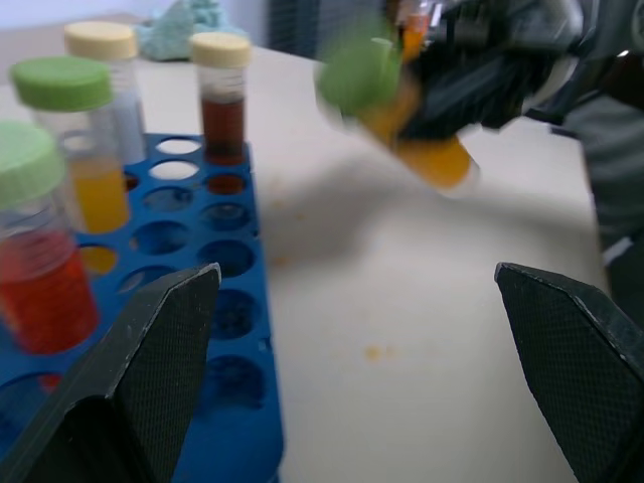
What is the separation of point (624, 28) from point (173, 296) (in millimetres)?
277

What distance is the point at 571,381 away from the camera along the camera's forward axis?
0.072 m

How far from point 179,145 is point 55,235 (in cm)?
19.4

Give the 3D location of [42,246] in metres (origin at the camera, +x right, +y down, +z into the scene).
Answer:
(-0.084, 0.001, 0.118)

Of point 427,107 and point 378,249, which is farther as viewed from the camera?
point 378,249

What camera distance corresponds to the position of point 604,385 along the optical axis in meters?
0.063

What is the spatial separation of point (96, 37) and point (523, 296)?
22.9 centimetres

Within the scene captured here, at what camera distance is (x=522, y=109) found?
198 millimetres

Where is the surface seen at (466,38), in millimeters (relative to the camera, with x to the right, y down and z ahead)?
(69, -99, 189)

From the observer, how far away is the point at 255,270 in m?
0.186

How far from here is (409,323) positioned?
0.231 metres

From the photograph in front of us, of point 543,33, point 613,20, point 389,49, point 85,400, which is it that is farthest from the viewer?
point 613,20

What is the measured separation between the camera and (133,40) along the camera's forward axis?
21.7 cm

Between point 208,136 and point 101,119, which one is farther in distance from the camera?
point 208,136

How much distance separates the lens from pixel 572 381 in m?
0.071

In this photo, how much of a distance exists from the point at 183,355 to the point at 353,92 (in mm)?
108

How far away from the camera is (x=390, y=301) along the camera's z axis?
0.800 feet

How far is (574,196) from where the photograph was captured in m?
0.394

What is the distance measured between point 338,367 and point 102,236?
13.3 cm

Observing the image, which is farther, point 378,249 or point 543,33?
point 378,249

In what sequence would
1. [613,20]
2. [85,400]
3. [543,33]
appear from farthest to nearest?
[613,20] → [543,33] → [85,400]

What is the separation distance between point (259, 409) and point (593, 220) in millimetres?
360

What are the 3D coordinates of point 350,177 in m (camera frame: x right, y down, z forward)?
(0.025, -0.059, 0.354)
